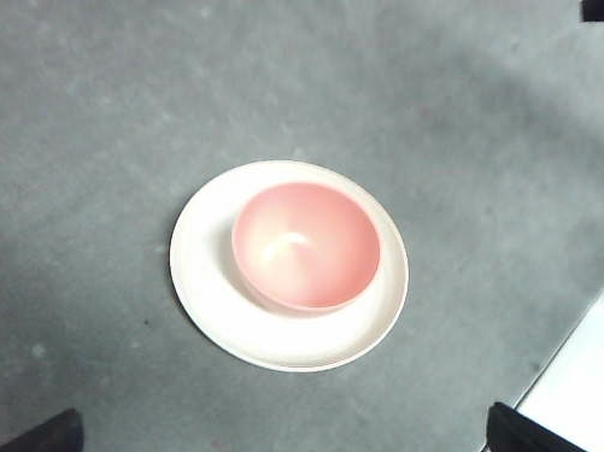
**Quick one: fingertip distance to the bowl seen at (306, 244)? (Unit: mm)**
~378 mm

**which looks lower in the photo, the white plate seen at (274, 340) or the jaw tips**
the jaw tips

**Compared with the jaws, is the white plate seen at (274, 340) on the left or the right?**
left

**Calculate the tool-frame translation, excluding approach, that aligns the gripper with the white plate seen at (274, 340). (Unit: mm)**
left by 12 mm / down by 121 mm

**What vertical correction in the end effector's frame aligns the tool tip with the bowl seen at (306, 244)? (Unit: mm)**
down by 63 mm

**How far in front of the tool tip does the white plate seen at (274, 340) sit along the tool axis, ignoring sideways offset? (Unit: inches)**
~11.5 in

